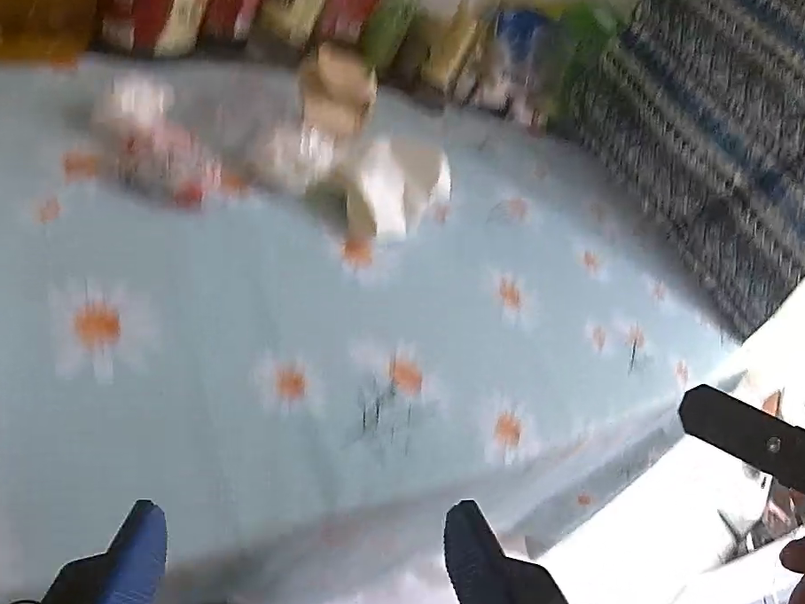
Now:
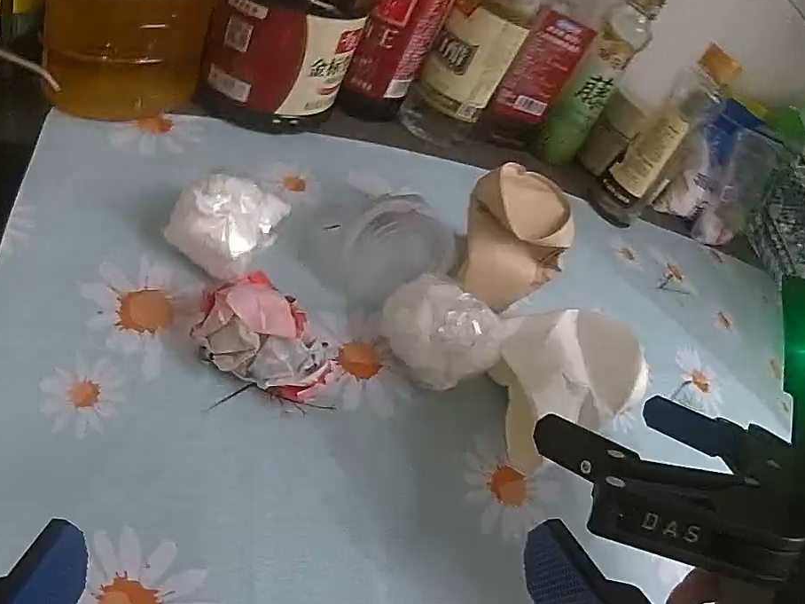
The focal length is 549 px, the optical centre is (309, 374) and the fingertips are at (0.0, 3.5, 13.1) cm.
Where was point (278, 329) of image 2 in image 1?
[180, 154]
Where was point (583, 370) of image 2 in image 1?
[400, 169]
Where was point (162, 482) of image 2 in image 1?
[111, 252]
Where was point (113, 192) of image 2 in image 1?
[44, 103]
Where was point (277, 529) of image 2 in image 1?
[196, 274]
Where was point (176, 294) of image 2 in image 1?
[100, 156]
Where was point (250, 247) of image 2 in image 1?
[152, 120]
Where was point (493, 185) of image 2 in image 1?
[314, 61]
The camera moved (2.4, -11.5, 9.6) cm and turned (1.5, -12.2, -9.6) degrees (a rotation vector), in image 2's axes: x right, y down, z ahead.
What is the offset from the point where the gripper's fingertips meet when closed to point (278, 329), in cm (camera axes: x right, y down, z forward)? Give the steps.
In image 1: (180, 154)
Lens distortion: too large to triangulate
Depth by eye ≈ 21.4 cm
Right of the camera = (x - centre x) × depth / focal length = (278 - 309) × 21.4 / 549 = -1.2 cm
Down from the camera = (y - centre y) × depth / focal length = (329 - 374) × 21.4 / 549 = -1.8 cm
From the fingertips = (right, down, depth) - fingertips = (-1.2, -1.8, 21.4) - (0.0, 3.5, 13.1) = (-1.2, -5.3, 8.3) cm
Between the fingers? no
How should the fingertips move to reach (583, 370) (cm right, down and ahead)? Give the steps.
In image 1: (400, 169)
Lens distortion: too large to triangulate
Depth by eye ≈ 26.2 cm
Right of the camera ≈ 14.4 cm
Down from the camera ≈ -0.2 cm
From the fingertips = (right, down, depth) - fingertips = (14.4, -0.2, 26.2) - (0.0, 3.5, 13.1) = (14.4, -3.7, 13.1) cm
Between the fingers? no
